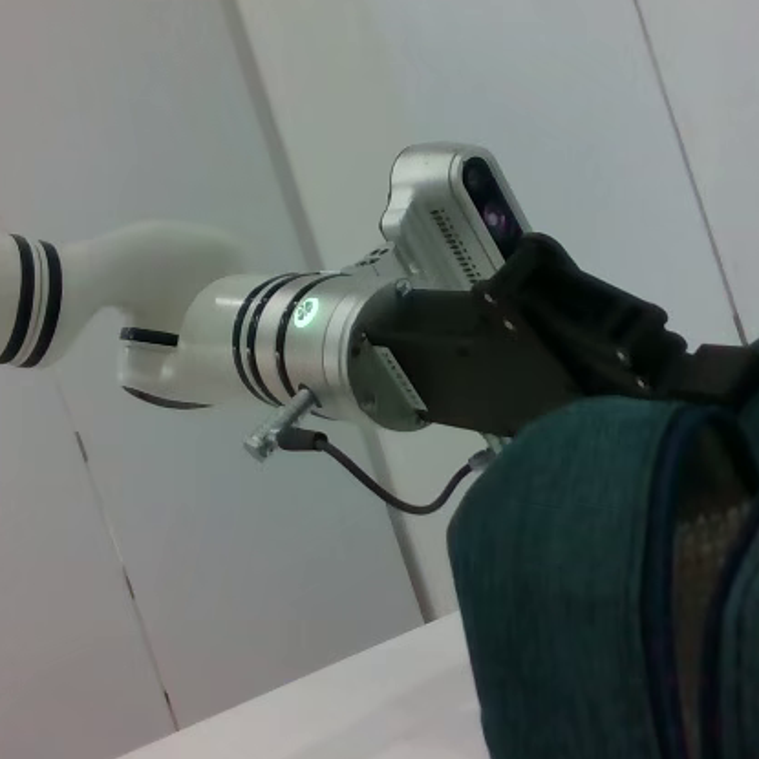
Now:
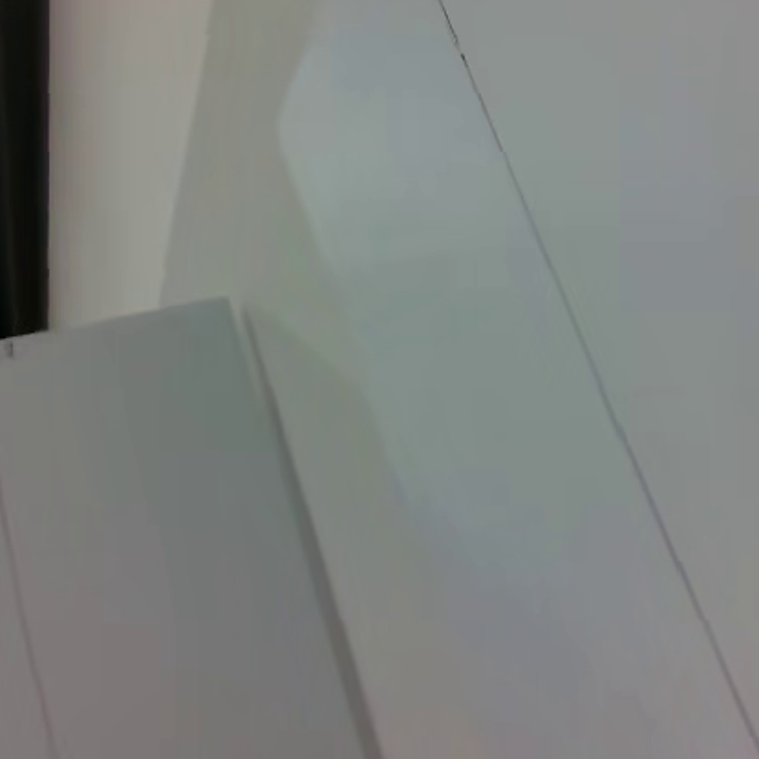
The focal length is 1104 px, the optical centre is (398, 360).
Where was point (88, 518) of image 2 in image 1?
[17, 14]
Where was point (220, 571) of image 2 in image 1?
[156, 72]
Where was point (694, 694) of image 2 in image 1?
[626, 109]
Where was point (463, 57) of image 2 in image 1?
out of view
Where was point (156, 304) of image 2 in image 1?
out of view
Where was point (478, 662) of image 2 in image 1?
[420, 129]
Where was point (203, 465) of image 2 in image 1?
out of view
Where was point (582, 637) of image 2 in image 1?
[525, 80]
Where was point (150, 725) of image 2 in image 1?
[101, 214]
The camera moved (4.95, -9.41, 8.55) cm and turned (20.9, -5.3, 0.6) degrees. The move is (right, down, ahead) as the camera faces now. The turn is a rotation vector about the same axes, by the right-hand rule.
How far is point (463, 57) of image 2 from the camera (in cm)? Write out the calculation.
In image 1: out of view, so can't triangulate
Depth by eye: about 76.4 cm
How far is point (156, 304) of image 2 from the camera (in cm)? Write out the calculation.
In image 1: out of view, so can't triangulate
Depth by eye: about 187.5 cm
